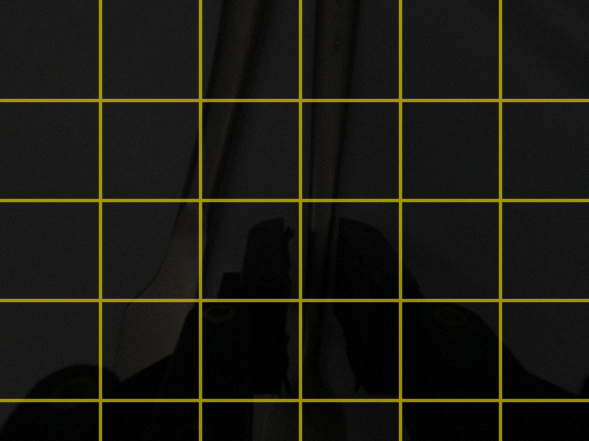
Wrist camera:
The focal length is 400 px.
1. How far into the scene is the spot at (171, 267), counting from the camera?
11.6cm.
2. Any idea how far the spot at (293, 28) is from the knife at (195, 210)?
6.2cm.
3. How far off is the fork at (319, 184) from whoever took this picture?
11.6cm.
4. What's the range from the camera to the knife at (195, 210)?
11.7cm.
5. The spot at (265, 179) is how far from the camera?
11.8cm.
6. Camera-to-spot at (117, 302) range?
11.6cm.
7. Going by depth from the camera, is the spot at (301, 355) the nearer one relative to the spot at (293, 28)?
Yes.
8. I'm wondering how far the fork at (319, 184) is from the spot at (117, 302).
6.9cm.
